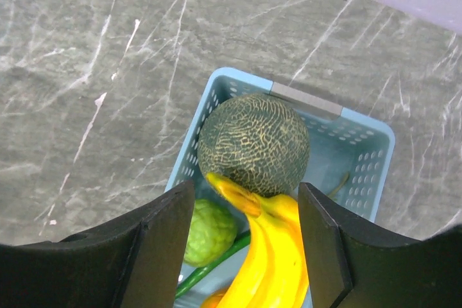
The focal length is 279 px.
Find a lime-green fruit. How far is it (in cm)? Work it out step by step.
Pixel: (209, 232)
Opposite edges: (206, 265), (218, 205)
Apparent size = √((218 − 206)² + (265 − 205)²) = 61 px
Actual size ≈ 6.2 cm
Depth = focal length × actual size ÷ apparent size = 279 × 6.2 ÷ 61 = 28.4 cm
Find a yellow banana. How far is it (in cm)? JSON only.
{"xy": [269, 257], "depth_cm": 26.1}
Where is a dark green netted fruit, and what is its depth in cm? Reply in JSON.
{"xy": [254, 142], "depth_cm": 24.8}
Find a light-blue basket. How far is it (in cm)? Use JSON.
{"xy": [359, 147], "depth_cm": 36.2}
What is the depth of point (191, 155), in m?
0.31
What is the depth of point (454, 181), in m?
0.38
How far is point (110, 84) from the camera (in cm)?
37.1
